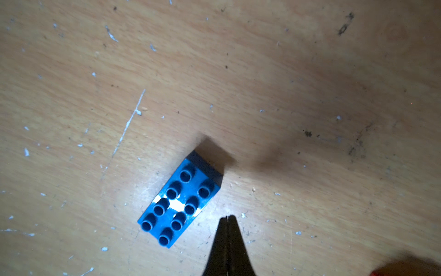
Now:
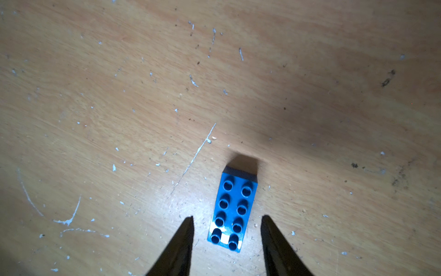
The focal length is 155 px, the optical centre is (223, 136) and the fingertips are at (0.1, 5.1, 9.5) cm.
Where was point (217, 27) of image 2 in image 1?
out of view
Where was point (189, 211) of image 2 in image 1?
[124, 199]
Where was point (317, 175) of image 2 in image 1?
[267, 148]
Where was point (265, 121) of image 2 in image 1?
[204, 84]
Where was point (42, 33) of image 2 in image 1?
out of view
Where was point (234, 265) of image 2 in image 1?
[182, 256]
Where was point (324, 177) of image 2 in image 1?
[275, 149]
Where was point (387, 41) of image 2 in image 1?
out of view
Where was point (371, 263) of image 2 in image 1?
[326, 241]
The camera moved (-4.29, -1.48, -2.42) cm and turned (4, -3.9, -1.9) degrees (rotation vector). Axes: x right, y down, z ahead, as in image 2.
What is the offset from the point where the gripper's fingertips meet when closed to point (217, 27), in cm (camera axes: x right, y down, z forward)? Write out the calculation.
Same point in image 1: out of view, so can't triangulate
Depth by eye ≈ 13.8 cm
Right of the camera ≈ -0.5 cm
Down from the camera ≈ -9.1 cm
Offset = (right, down, depth) - fingertips = (-0.5, -9.1, 13.8) - (0.1, 5.1, 9.5) = (-0.6, -14.2, 4.3) cm
Between the fingers? no
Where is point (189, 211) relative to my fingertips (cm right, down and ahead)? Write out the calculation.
Same point in image 1: (124, 199)
Lens distortion: small
With the camera's turn undone = (124, 199) rotated by (-4, 3.9, 1.9) degrees = (133, 206)
Shift in x = 133 - 189 = -56 px
Pixels from centre = 133 - 223 = -90 px
Depth = (focal length * move right - pixels from centre * move ahead) / shift = (155 * (-4.29) - (-90) * (-2.42)) / (-56) = (-664.95 - 217.8) / (-56) = -882.75 / (-56) = 15.8 cm
Right of the camera ≈ -3.5 cm
Down from the camera ≈ 7.1 cm
Offset = (right, down, depth) - fingertips = (-3.5, 7.1, 15.8) - (0.1, 5.1, 9.5) = (-3.6, 2.0, 6.3) cm
Between the fingers? no
